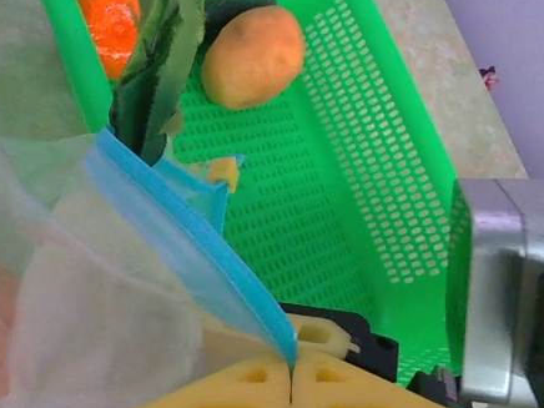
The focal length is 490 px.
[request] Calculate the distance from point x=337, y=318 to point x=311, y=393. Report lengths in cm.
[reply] ~8.9cm
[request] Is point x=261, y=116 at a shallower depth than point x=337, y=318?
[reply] no
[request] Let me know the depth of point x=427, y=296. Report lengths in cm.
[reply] ~39.7cm
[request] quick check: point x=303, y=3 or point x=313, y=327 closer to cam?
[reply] point x=313, y=327
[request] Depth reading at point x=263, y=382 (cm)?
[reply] ~7.9cm
